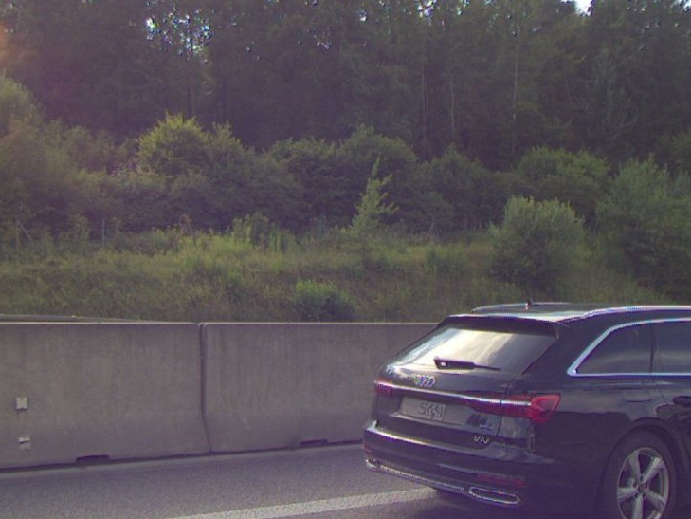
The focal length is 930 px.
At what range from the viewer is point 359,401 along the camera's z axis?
610 cm

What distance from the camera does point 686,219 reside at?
171ft

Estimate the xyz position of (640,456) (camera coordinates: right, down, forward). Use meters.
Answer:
(1.84, 1.20, 6.07)

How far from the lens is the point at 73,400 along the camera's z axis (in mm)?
7879

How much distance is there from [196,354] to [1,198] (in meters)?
31.3

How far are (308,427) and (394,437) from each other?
11.3 feet

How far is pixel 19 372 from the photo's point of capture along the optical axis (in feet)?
25.0

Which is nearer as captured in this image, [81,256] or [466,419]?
[466,419]

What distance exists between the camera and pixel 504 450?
5528 millimetres

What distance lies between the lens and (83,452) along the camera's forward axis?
7880mm

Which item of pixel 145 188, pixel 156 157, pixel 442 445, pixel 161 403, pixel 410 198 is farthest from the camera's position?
pixel 410 198

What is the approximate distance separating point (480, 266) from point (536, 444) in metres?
38.7

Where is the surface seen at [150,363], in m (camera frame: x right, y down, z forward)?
(-1.79, 0.92, 8.37)

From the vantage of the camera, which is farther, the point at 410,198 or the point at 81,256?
the point at 410,198

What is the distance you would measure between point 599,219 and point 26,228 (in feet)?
101

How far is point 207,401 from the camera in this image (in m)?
8.68

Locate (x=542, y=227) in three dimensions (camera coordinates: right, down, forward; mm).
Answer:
(9042, -1406, 44759)

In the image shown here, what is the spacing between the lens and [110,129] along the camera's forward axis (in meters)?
68.6

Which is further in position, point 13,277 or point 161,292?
point 161,292

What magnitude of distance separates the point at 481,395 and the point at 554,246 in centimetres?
3907

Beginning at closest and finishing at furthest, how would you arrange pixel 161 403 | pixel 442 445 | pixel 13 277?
pixel 442 445, pixel 161 403, pixel 13 277

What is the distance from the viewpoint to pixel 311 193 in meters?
48.4

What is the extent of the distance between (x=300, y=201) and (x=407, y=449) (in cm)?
4277
